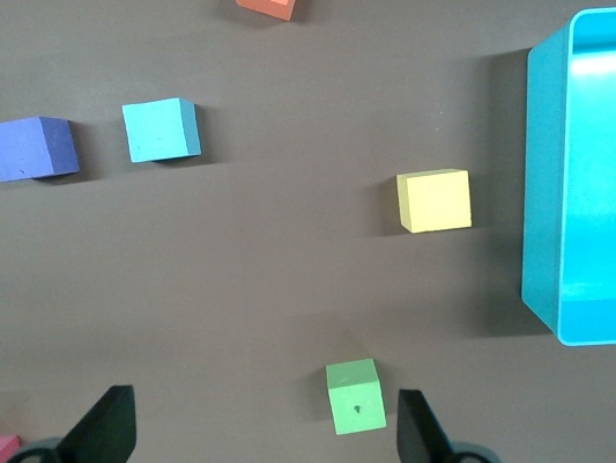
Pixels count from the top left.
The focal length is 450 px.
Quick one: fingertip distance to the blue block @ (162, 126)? 0.368 m
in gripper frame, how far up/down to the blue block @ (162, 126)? up 0.137 m
